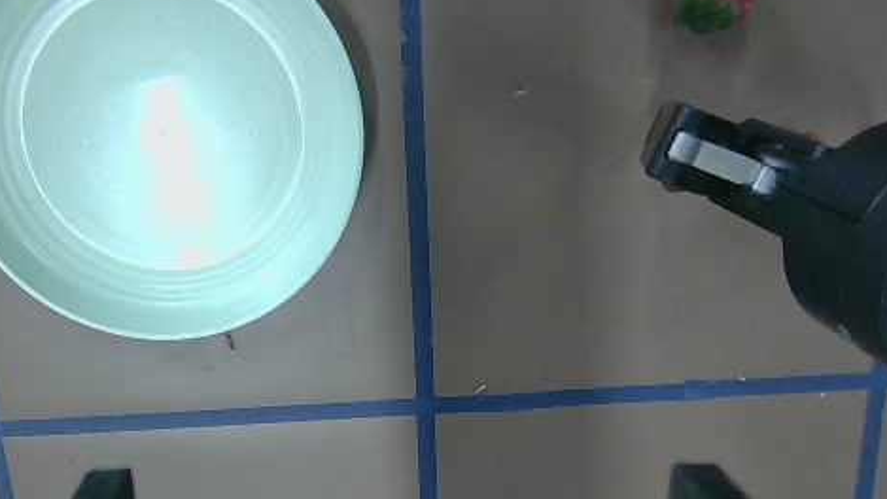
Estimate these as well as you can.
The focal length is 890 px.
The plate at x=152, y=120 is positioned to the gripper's left.
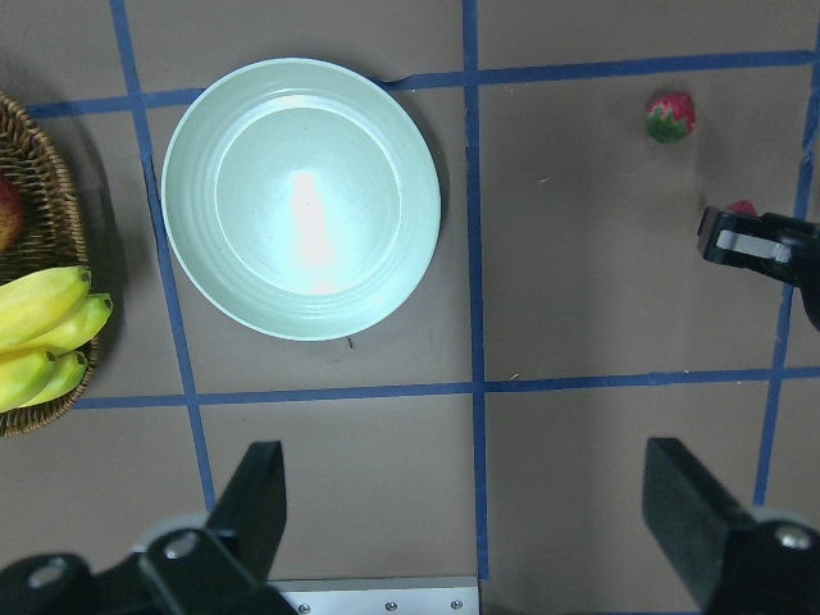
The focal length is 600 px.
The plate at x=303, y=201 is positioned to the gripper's left.
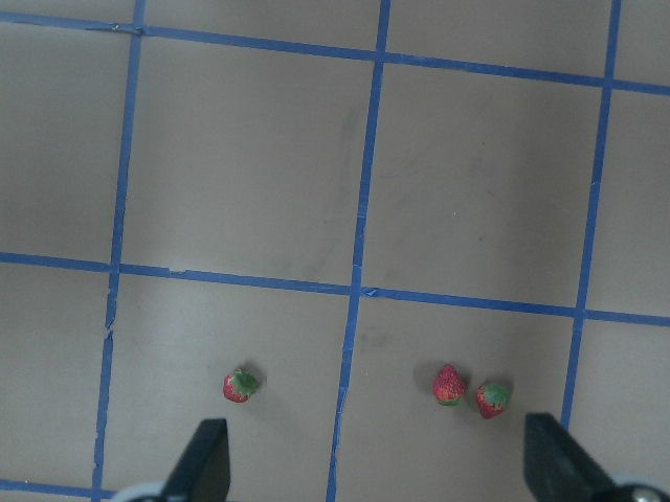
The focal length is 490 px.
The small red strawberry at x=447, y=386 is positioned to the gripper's right.
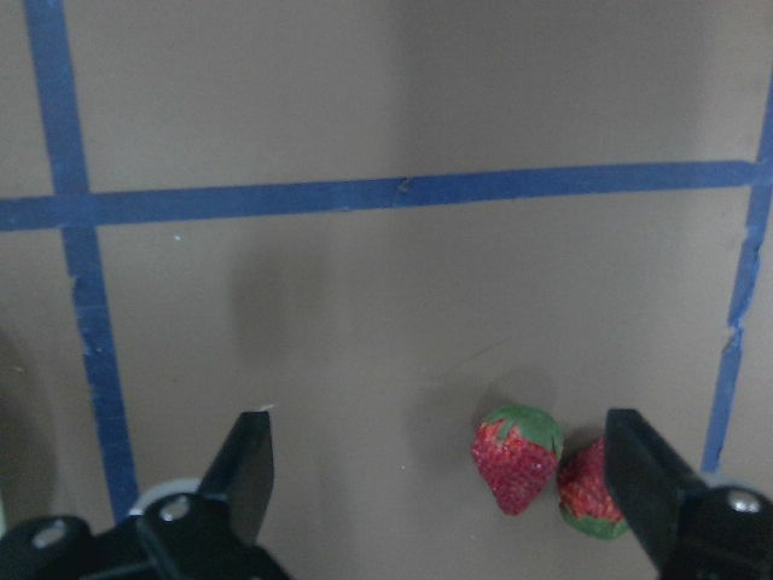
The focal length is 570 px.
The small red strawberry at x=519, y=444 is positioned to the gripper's right.
